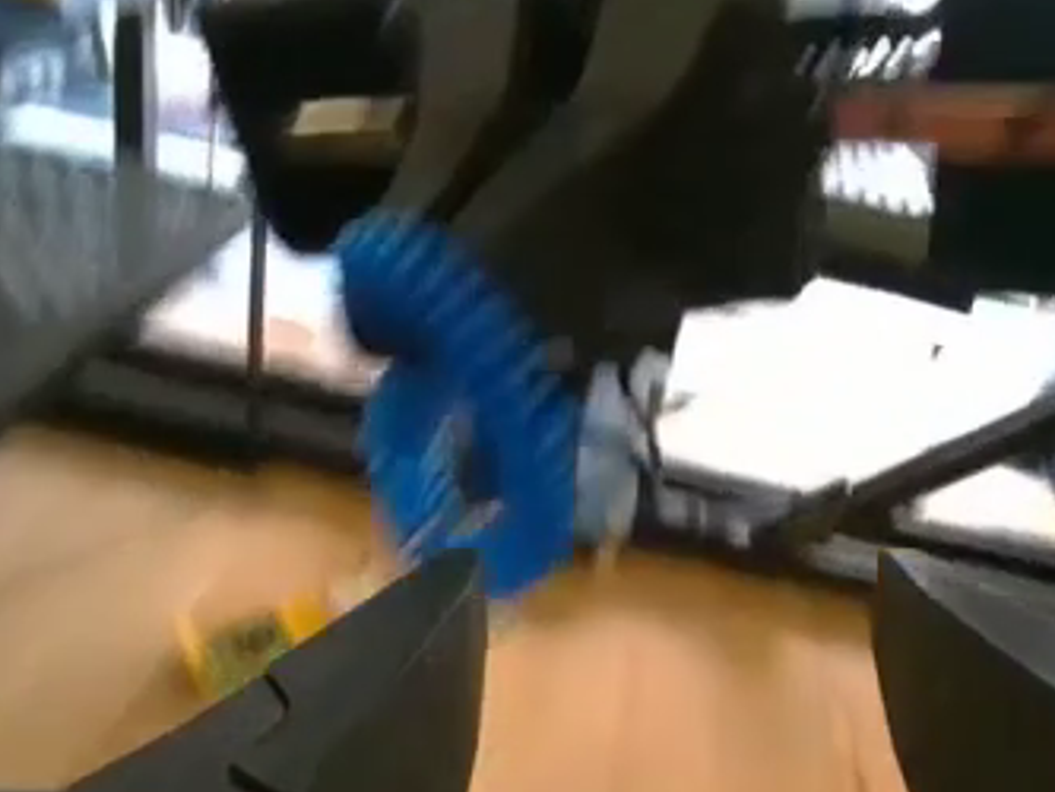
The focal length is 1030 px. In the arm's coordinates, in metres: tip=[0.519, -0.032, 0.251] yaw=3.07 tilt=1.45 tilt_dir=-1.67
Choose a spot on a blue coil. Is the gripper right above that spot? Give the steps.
Blue coil: at (464, 381)
Spot straight below the gripper: below the image
Error right in the image ≈ -0.027 m
Error up in the image ≈ 0.027 m
Image right, in the arm's axes = (cos(yaw), sin(yaw)) = (cos(3.07), sin(3.07)) = (-0.997, 0.072)
Image up, in the arm's axes = (-sin(yaw), cos(yaw)) = (-0.072, -0.997)
Move = error right × image right + error up × image up = -0.027 × (-0.997, 0.072) + 0.027 × (-0.072, -0.997) = (0.025, -0.029) m
Goal = tip + move = (0.519, -0.032) + (0.025, -0.029) = (0.544, -0.061) m
Distance to move = √(0.025² + (-0.029)²) = 0.038 m
Lined up (within 0.02 m)? 0.038 ≥ 0.02, so no
